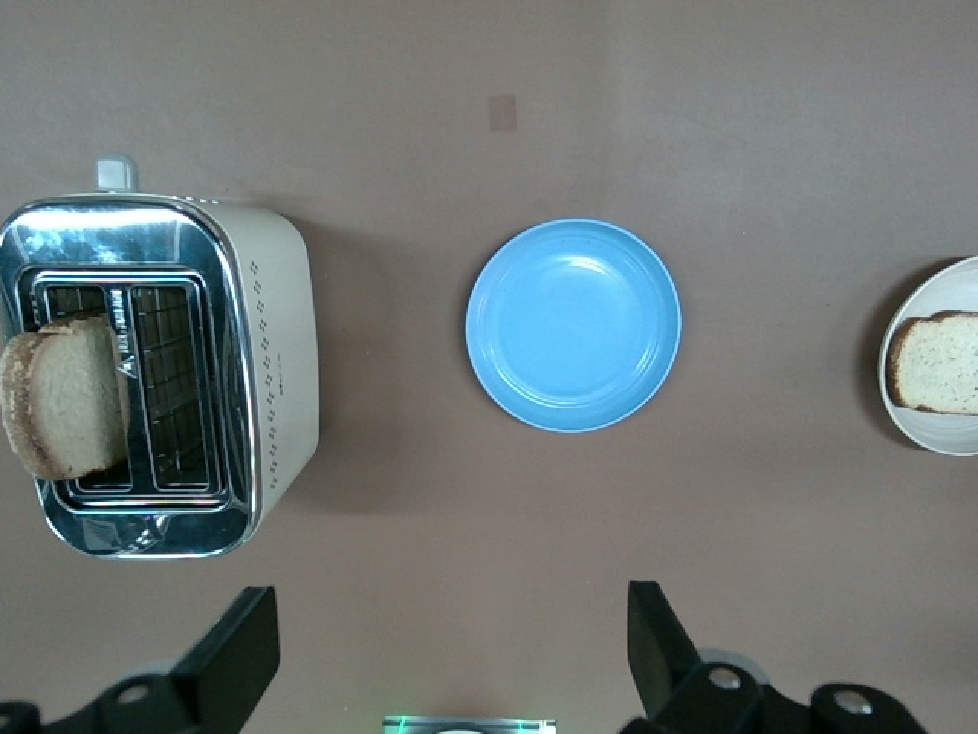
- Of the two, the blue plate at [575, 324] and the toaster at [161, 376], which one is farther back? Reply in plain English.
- Of the two, the blue plate at [575, 324] and the toaster at [161, 376], the farther is the blue plate.
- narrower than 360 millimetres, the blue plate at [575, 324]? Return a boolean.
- true
